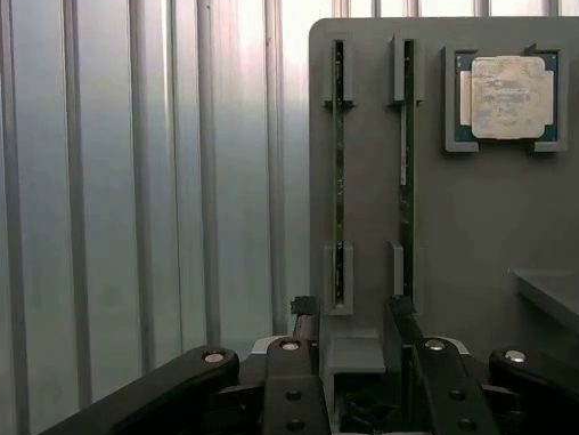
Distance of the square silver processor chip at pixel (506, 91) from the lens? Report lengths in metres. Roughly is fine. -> Roughly 0.23 metres from the viewpoint.
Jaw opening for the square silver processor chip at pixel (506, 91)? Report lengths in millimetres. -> Around 48 millimetres, I'd say.
